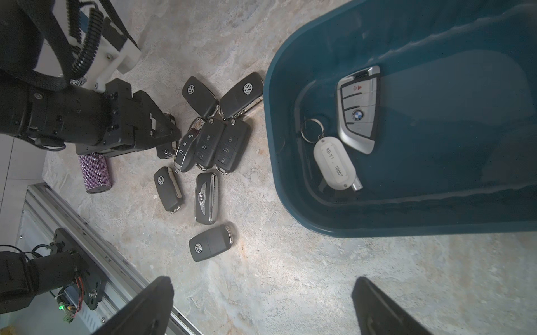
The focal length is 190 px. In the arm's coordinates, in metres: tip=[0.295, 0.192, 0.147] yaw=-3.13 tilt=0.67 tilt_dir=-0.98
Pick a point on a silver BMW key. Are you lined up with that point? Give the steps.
Silver BMW key: at (359, 109)
Spot straight below the gripper: (309, 231)
Error right in the image ~ 0.054 m
Error up in the image ~ 0.119 m
Image right, in the arm's axes = (cos(yaw), sin(yaw)) = (cos(-3.13), sin(-3.13)) = (-1.000, -0.012)
Image up, in the arm's axes = (-sin(yaw), cos(yaw)) = (0.012, -1.000)
Move = error right * image right + error up * image up = 0.054 * (-1.000, -0.012) + 0.119 * (0.012, -1.000) = (-0.053, -0.120) m
Target = tip + move = (0.295, 0.192) + (-0.053, -0.120) = (0.242, 0.072) m
Length of the move = sqrt((-0.053)**2 + (-0.120)**2) = 0.131 m
Lined up (within 0.02 m)? 0.131 >= 0.02, so no
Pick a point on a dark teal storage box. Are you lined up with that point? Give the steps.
Dark teal storage box: at (270, 121)
Spot straight below the gripper: (309, 231)
Error right in the image ~ -0.021 m
Error up in the image ~ 0.101 m
Image right, in the arm's axes = (cos(yaw), sin(yaw)) = (cos(-3.13), sin(-3.13)) = (-1.000, -0.012)
Image up, in the arm's axes = (-sin(yaw), cos(yaw)) = (0.012, -1.000)
Move = error right * image right + error up * image up = -0.021 * (-1.000, -0.012) + 0.101 * (0.012, -1.000) = (0.022, -0.101) m
Target = tip + move = (0.295, 0.192) + (0.022, -0.101) = (0.317, 0.091) m
Length of the move = sqrt(0.022**2 + (-0.101)**2) = 0.103 m
Lined up (within 0.02 m)? 0.103 >= 0.02, so no
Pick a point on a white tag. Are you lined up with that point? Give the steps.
White tag: at (334, 163)
Spot straight below the gripper: (309, 231)
Error right in the image ~ 0.030 m
Error up in the image ~ 0.071 m
Image right, in the arm's axes = (cos(yaw), sin(yaw)) = (cos(-3.13), sin(-3.13)) = (-1.000, -0.012)
Image up, in the arm's axes = (-sin(yaw), cos(yaw)) = (0.012, -1.000)
Move = error right * image right + error up * image up = 0.030 * (-1.000, -0.012) + 0.071 * (0.012, -1.000) = (-0.029, -0.071) m
Target = tip + move = (0.295, 0.192) + (-0.029, -0.071) = (0.266, 0.121) m
Length of the move = sqrt((-0.029)**2 + (-0.071)**2) = 0.077 m
Lined up (within 0.02 m)? 0.077 >= 0.02, so no
